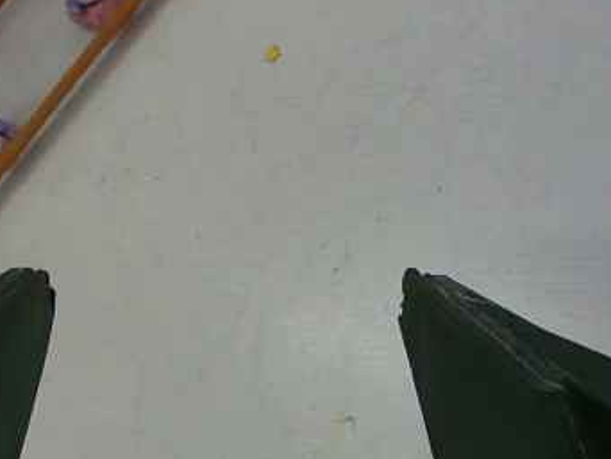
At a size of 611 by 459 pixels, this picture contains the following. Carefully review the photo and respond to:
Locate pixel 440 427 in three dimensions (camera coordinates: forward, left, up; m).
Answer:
(0.127, -0.023, -0.033)

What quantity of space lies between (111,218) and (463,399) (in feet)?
1.45

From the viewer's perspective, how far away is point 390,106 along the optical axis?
449 mm

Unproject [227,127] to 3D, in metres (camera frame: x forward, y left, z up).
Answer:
(0.499, 0.056, 0.073)

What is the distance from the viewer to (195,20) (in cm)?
54.1

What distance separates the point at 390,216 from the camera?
0.43 metres

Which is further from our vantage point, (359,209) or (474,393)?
(359,209)

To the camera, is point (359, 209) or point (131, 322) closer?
point (359, 209)

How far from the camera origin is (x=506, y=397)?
0.316 ft

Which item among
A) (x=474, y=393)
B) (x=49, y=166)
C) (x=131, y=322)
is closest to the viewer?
(x=474, y=393)

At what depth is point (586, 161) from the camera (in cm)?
39.1

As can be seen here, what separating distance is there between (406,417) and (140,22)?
0.38 m

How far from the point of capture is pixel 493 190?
0.41 meters

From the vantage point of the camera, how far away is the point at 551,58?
415mm

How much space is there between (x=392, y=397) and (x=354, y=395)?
22 millimetres

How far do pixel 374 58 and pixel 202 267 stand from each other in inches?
7.10

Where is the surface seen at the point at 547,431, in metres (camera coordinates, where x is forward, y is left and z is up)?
(0.085, -0.027, -0.022)

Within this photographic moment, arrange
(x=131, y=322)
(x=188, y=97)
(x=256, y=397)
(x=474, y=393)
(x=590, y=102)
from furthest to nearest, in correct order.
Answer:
1. (x=188, y=97)
2. (x=131, y=322)
3. (x=256, y=397)
4. (x=590, y=102)
5. (x=474, y=393)

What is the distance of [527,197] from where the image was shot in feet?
1.31

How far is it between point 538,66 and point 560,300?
13.5 cm

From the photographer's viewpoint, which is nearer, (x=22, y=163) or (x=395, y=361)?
(x=395, y=361)

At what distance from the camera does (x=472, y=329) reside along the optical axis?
10.8cm
